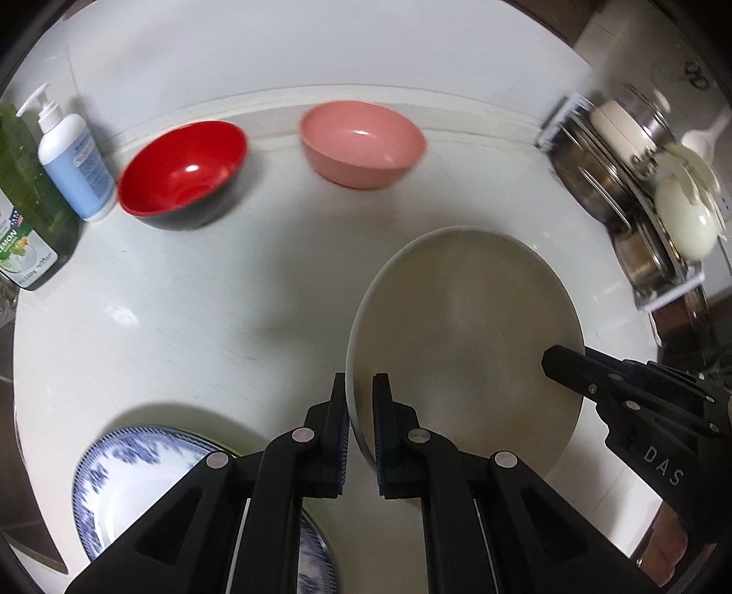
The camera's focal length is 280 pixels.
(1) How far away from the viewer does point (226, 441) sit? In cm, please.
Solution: about 16.8 centimetres
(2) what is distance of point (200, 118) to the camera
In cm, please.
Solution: about 21.9 centimetres
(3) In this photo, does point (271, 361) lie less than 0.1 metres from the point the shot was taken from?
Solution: no
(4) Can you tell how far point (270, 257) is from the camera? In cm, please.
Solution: about 22.5 centimetres
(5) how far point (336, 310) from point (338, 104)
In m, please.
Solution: about 0.231 metres
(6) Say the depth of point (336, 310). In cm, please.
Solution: about 22.0 centimetres
